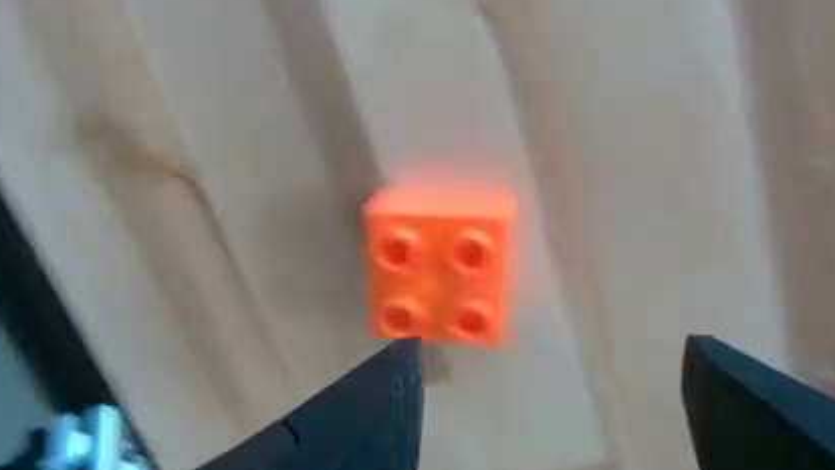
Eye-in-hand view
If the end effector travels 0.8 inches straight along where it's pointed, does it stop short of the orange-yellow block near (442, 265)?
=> Yes.
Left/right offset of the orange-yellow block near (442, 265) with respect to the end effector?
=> 2.4 centimetres left.
